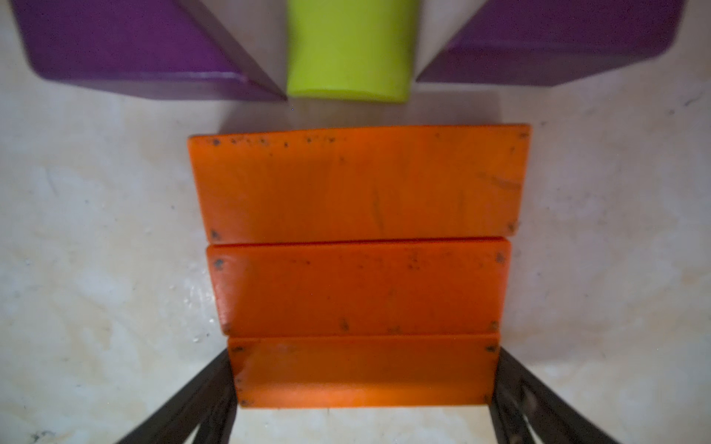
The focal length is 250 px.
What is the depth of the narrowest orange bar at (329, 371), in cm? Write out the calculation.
Real size ~ 8.8 cm
Opposite edges: (233, 373), (495, 369)
Size in pixels = sqrt((495 - 233)**2 + (373 - 369)**2) = 262 px
Depth = focal length * real size / size in pixels = 250 * 8.8 / 262 = 8.4 cm
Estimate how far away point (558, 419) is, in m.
0.064
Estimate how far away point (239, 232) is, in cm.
7.1
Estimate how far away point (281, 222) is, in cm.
7.0
